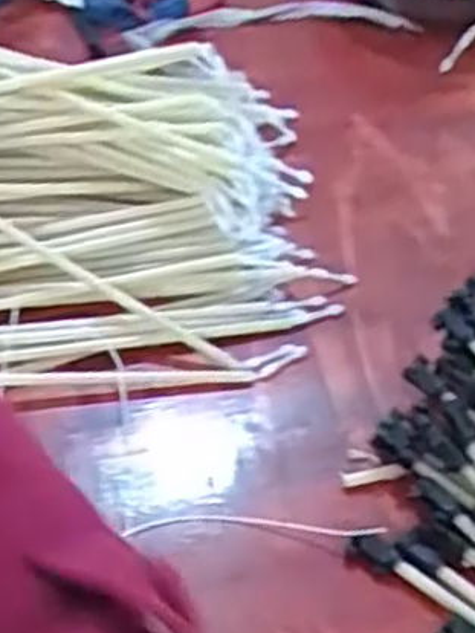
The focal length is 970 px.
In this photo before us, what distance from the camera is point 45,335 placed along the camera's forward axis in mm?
497

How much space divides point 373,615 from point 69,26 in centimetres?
50.2

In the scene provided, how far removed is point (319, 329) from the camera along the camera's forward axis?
525mm

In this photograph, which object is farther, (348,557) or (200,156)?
(200,156)

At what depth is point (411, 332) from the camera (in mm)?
532

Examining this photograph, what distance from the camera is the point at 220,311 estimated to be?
52.3cm

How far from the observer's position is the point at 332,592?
0.410 m

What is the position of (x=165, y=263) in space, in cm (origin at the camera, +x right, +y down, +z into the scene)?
(-3.8, -2.7, 52.9)

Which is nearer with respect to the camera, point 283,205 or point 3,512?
point 3,512

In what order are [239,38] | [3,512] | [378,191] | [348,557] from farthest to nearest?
[239,38], [378,191], [348,557], [3,512]

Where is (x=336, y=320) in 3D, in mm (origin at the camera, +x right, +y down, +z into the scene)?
(54, 3, 529)

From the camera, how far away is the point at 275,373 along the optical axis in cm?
50.0

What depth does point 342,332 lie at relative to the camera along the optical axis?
1.714 feet

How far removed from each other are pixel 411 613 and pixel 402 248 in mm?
239

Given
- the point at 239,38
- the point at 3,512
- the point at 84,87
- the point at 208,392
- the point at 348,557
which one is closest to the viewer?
the point at 3,512

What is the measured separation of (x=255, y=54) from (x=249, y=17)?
0.150ft

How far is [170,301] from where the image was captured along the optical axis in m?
0.521

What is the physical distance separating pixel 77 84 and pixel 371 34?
283 mm

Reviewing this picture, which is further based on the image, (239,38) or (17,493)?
(239,38)

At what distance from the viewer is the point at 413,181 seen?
24.07 inches

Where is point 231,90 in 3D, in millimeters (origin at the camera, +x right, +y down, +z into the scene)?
(-4, -135, 617)

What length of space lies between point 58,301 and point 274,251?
121 millimetres

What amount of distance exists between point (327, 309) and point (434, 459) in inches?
4.96
